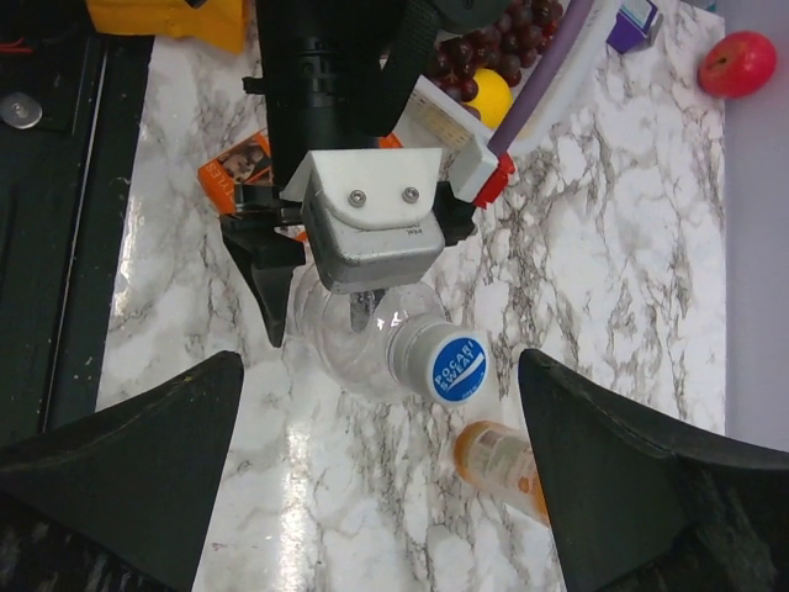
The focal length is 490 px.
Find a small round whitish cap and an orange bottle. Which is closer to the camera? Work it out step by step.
Small round whitish cap: pixel (439, 358), depth ≈ 17.3 cm
Orange bottle: pixel (494, 456), depth ≈ 41.5 cm
Compare the depths: 17.3 < 41.5
Closer to the camera: small round whitish cap
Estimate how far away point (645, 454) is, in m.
0.073
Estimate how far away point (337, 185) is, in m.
0.160
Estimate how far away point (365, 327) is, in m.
0.200
